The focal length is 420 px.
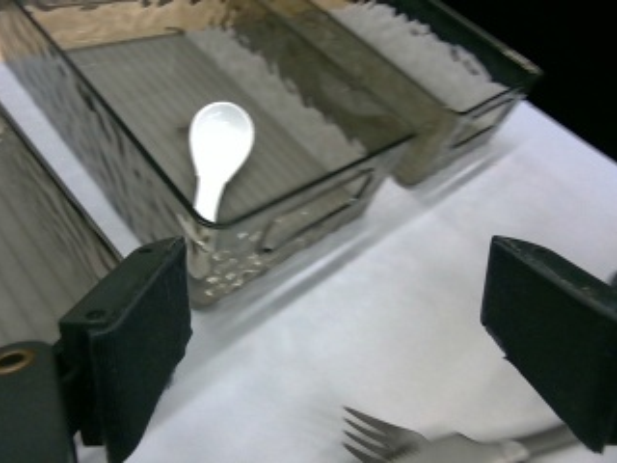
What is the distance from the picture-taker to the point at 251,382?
21.0 cm

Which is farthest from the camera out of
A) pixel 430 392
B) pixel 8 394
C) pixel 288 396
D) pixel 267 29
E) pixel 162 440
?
pixel 267 29

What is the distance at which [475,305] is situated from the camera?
0.929ft

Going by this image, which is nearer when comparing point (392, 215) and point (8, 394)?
point (8, 394)

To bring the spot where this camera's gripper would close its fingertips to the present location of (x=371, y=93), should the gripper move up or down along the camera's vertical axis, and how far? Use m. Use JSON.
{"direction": "up", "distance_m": 0.096}

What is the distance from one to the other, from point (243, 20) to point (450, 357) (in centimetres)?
28.4

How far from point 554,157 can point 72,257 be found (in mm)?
452

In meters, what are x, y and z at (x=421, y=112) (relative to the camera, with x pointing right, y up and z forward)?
(0.080, 0.085, 0.299)

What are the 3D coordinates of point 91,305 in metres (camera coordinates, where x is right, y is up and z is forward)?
(-0.036, -0.012, 0.068)

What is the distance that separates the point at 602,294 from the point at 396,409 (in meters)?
0.172

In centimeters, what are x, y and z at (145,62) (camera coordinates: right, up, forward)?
(-13.4, 13.9, 34.2)

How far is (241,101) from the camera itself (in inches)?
13.67

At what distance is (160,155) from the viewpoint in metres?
0.284

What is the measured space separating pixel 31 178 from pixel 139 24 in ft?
0.753

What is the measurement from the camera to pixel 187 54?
0.366 meters

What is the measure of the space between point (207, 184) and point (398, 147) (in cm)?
11.8

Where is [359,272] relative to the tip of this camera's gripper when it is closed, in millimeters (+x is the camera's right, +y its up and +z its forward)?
(25, -19, 160)

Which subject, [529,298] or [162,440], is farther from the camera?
[162,440]

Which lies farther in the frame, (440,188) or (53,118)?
(440,188)

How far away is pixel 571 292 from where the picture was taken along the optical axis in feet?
0.243

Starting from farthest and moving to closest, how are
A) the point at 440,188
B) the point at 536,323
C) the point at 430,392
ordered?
the point at 440,188 > the point at 430,392 > the point at 536,323

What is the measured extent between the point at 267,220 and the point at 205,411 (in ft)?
0.310

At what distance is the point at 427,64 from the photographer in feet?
1.442

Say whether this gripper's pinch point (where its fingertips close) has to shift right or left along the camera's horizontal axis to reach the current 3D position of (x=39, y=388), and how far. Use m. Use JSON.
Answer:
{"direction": "left", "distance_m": 0.044}

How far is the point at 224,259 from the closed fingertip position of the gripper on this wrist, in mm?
93

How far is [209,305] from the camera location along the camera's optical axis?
22.8cm

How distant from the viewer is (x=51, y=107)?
259 millimetres
